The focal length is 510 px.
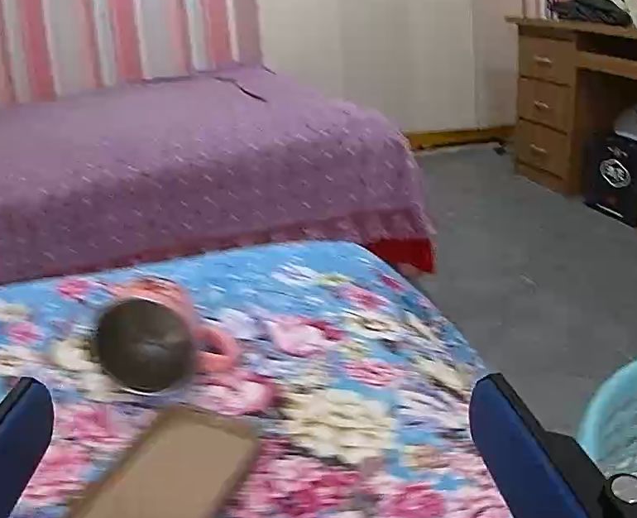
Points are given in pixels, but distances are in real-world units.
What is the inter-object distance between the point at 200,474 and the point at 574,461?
24.5 cm

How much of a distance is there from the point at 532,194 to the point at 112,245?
1.722 meters

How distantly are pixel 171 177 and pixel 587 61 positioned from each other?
5.389 feet

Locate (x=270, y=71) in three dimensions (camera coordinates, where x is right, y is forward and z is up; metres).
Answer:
(-0.200, 2.128, 0.818)

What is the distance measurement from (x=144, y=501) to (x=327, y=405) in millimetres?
129

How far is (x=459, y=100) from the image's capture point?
8.725 ft

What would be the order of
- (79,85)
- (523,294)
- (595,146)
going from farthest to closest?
(79,85)
(595,146)
(523,294)

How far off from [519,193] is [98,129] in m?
1.665

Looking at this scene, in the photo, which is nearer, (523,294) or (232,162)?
(232,162)

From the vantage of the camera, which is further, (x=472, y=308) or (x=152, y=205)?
(x=472, y=308)

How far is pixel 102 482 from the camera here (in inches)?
10.37

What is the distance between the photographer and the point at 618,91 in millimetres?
1804

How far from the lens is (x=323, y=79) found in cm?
238.3

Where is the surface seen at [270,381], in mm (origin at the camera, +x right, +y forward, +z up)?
(-32, 347, -85)

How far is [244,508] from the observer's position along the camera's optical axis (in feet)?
0.857

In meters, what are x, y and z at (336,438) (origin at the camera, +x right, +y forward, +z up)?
(0.013, 0.298, -0.109)

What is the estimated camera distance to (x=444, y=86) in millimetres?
2599

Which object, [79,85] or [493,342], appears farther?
[79,85]

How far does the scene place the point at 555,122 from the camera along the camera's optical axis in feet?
6.458

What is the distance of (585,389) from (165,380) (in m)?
0.982

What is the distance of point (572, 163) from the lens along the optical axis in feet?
6.387

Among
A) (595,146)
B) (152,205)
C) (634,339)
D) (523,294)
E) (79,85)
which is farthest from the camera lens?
(79,85)

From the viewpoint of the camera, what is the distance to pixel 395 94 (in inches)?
99.89
